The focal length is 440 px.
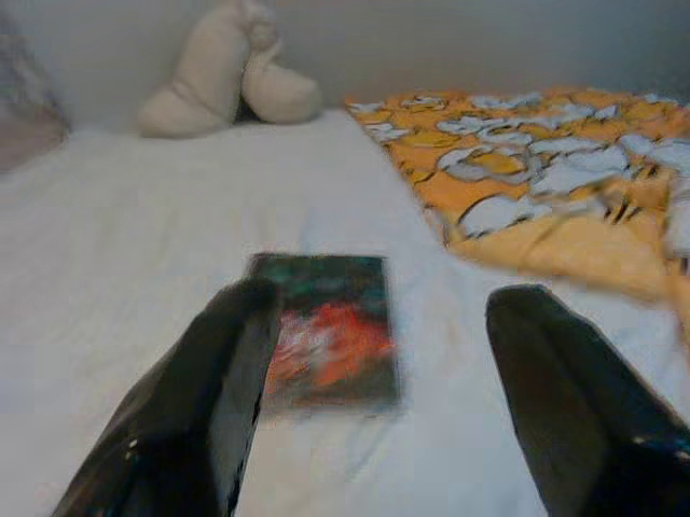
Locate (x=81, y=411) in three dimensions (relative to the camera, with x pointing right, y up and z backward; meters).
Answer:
(-0.191, -0.108, -0.315)

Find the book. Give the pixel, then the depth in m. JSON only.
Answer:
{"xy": [322, 330], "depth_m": 0.360}

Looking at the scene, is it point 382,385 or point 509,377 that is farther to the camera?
point 382,385

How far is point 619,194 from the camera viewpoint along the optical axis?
1.634 feet

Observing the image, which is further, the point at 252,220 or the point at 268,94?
the point at 268,94

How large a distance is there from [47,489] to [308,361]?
17.5 cm

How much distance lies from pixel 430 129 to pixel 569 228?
55.5 centimetres

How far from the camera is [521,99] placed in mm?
1224

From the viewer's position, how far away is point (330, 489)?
0.265 metres

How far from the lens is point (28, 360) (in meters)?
0.368

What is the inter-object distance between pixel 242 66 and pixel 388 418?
3.398ft

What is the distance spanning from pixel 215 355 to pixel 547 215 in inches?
20.03

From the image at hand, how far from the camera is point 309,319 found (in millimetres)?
371

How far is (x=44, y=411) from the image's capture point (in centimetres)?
31.8

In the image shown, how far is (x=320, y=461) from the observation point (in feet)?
0.908

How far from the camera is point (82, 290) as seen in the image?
18.21 inches

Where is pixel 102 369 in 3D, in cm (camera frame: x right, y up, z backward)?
(-19.6, -8.7, -35.3)

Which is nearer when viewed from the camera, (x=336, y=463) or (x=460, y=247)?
(x=336, y=463)
